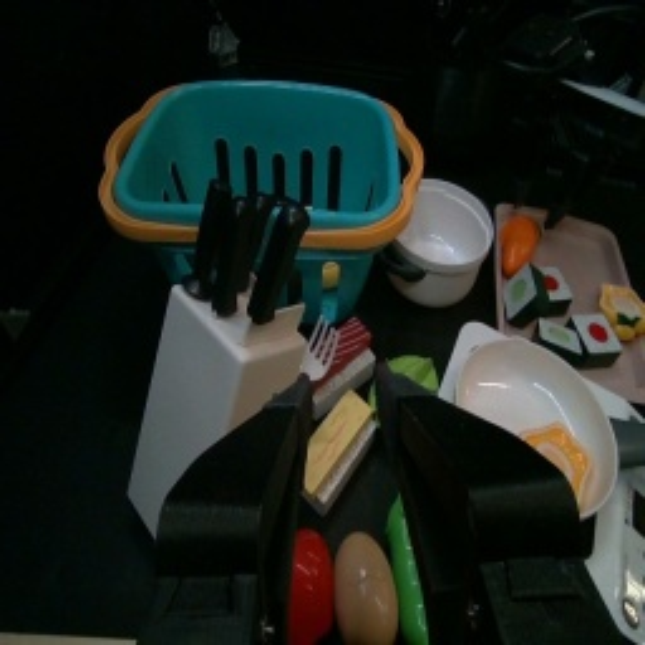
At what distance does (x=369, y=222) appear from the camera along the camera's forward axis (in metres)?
0.335

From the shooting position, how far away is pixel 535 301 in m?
0.436

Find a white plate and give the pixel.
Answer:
[517,404]

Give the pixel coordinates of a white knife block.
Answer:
[217,379]

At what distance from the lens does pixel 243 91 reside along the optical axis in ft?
1.476

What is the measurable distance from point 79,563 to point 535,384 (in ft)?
1.340

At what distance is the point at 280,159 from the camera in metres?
0.486

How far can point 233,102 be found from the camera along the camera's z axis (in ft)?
1.493

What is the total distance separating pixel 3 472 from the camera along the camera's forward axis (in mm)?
337

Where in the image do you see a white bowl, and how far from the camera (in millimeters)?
[449,240], 511 millimeters

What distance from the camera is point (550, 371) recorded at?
367mm

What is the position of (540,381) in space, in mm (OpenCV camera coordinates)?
(205, 40, 372)

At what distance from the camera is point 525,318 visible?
17.57 inches

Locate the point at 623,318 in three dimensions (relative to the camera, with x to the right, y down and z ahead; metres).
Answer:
(0.337, -0.006, 0.439)

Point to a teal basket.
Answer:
(263, 165)
